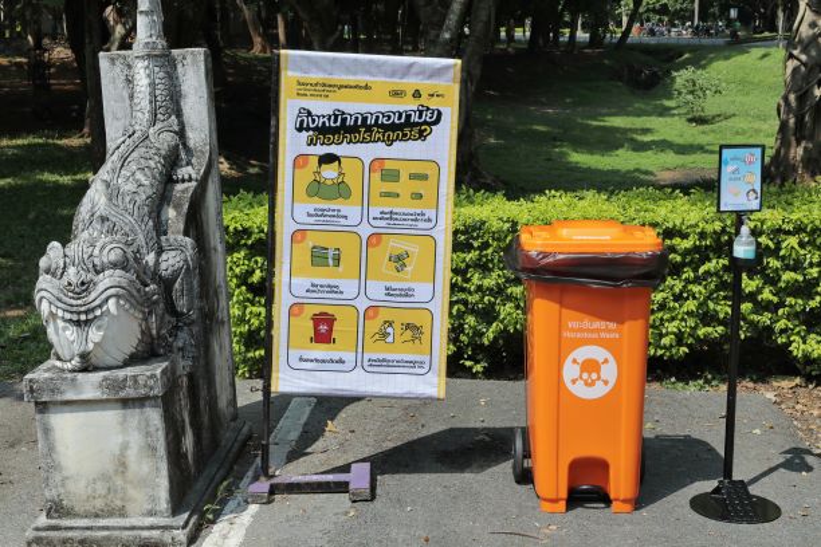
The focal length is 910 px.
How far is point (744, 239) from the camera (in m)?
4.84
